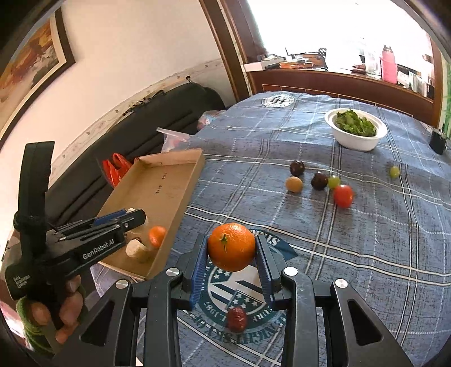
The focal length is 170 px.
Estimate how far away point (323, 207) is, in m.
0.235
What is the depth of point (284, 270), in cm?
7.8
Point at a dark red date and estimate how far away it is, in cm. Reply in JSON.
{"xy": [237, 318], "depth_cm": 15.2}
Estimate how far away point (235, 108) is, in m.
0.606
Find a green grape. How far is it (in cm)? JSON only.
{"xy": [333, 181], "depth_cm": 24.1}
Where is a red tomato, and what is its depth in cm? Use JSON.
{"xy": [343, 195], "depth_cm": 21.1}
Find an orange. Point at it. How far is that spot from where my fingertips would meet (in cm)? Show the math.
Where the fingertips would meet: at (231, 242), depth ≈ 12.9 cm
Orange: at (232, 246), depth ≈ 10.5 cm
Ahead = object depth - fingertip depth = 10.5 - 12.9 = -2.4 cm
Right of the fingertips ≈ 0.0 cm
Down from the fingertips ≈ -0.4 cm
Total distance = √(ahead² + right² + down²) = √((-2.4)² + 0.0² + (-0.4)²) = 2.4 cm
